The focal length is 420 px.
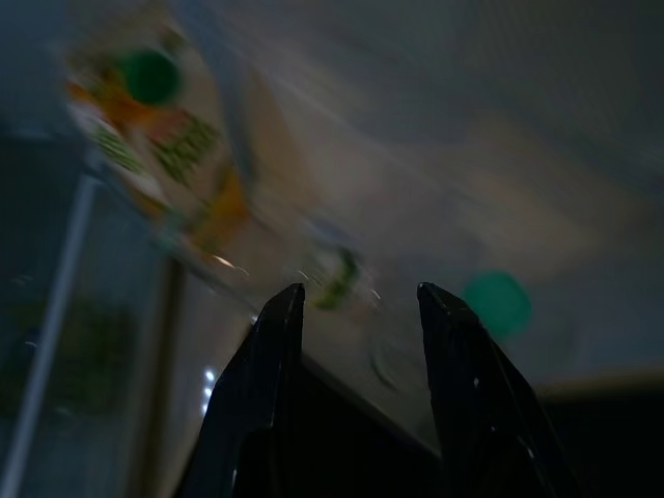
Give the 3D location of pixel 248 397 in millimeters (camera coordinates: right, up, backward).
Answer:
(-14, -24, -70)

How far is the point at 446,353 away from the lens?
88mm

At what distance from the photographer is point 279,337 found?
82 millimetres

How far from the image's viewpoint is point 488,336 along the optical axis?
8.4cm

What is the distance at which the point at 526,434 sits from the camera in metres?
0.066

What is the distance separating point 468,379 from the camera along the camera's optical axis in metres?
0.077

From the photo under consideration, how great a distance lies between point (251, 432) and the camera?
65mm

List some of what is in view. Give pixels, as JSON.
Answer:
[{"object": "juice carton", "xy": [170, 156]}, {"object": "small green-capped bottle", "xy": [497, 304]}]

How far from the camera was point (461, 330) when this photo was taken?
0.280 ft

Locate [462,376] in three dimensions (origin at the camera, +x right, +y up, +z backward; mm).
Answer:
(23, -24, -79)

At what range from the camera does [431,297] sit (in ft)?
0.338

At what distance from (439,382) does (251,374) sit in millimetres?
41
